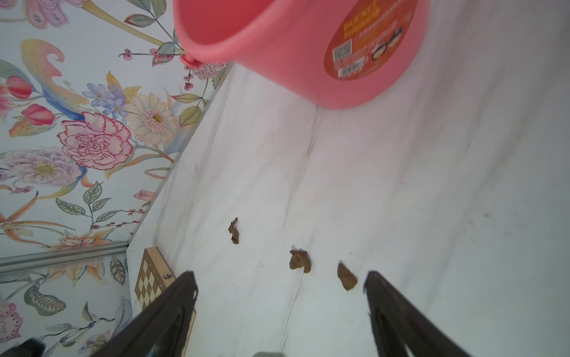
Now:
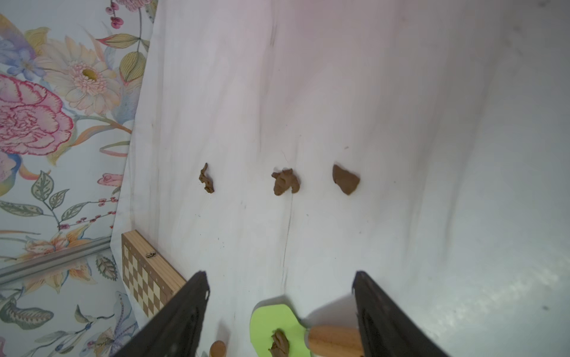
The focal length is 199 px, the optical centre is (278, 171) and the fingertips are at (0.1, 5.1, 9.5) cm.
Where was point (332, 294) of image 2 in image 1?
out of view
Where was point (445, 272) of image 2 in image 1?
out of view
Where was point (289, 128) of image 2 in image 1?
[310, 220]
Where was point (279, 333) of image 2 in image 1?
out of view
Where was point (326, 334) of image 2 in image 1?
out of view
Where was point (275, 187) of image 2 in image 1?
[291, 262]
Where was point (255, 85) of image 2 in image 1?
[289, 177]
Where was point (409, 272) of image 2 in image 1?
out of view
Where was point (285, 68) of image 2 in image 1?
[314, 176]
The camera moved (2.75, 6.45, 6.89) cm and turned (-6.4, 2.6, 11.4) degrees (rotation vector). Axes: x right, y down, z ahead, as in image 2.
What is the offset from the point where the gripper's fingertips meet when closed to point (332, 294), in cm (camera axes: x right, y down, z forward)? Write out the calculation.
Same point in image 1: out of view, so can't triangulate
Estimated depth ≈ 19.5 cm
Right of the camera ≈ 5.3 cm
Down from the camera ≈ 11.2 cm
Offset = (right, down, depth) - fingertips = (5.3, 11.2, 19.5) - (0.1, 5.1, 9.5) = (5.2, 6.1, 10.0) cm
Between the fingers? no
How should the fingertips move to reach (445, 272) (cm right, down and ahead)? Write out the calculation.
Same point in image 1: out of view, so can't triangulate
Estimated depth ≈ 14.2 cm
Right of the camera ≈ 11.9 cm
Down from the camera ≈ 6.7 cm
Offset = (right, down, depth) - fingertips = (11.9, 6.7, 14.2) - (0.1, 5.1, 9.5) = (11.8, 1.6, 4.7) cm
Between the fingers? no
